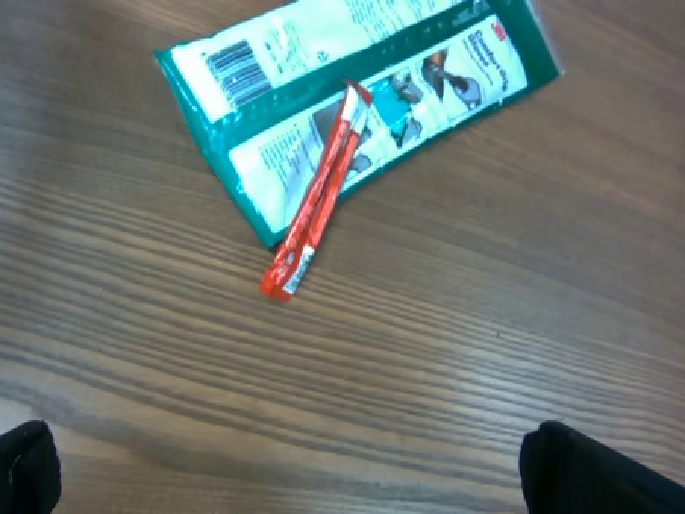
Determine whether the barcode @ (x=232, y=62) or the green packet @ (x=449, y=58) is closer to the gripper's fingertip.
barcode
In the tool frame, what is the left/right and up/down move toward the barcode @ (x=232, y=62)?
left by 4.1 cm, up by 5.6 cm
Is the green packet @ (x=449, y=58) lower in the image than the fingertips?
no
